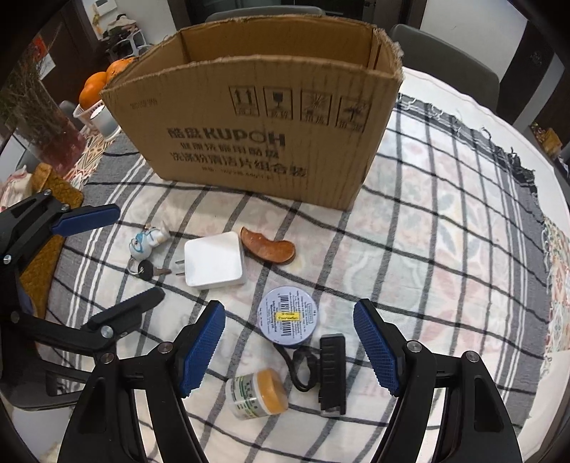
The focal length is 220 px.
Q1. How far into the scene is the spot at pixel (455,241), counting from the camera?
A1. 19.9 centimeters.

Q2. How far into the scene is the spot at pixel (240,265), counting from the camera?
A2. 17.9 centimeters.

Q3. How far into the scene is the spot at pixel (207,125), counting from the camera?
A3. 13.2 centimeters.

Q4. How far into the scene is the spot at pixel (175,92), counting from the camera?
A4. 10.2 centimeters.

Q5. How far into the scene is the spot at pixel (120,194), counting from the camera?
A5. 23.9 centimeters.

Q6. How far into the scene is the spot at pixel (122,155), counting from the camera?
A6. 26.5 centimeters.

